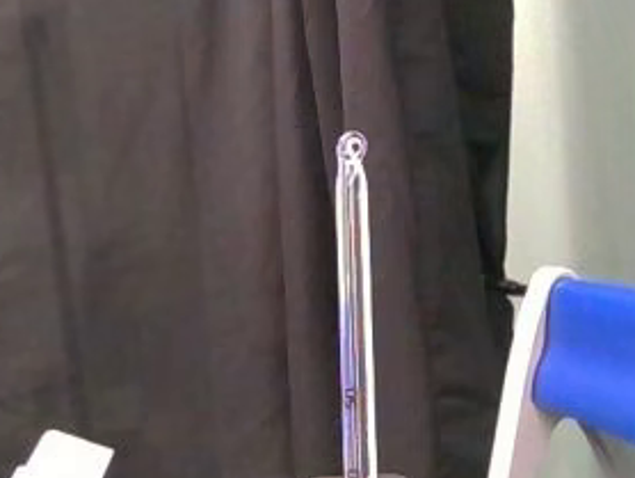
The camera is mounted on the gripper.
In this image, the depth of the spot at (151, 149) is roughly 1.165 m.
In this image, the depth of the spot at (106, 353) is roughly 1.172 m.
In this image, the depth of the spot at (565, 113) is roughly 1.224 m.
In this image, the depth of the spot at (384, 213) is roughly 0.878 m.
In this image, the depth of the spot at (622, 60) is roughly 1.081 m.
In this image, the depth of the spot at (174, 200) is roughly 1.168 m.
